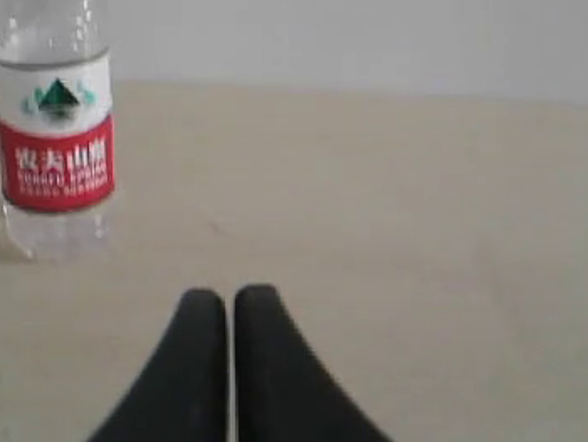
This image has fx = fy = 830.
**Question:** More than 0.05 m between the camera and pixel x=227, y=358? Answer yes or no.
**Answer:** Yes

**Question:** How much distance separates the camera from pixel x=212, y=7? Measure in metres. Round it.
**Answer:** Around 0.66 m

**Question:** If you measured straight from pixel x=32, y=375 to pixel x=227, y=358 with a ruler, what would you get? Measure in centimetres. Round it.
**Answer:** Around 32 cm

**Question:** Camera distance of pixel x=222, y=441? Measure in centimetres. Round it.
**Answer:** Around 8 cm

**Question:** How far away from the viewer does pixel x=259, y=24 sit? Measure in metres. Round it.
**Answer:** Around 0.67 m

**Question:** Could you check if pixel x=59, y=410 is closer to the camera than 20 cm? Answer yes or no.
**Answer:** No

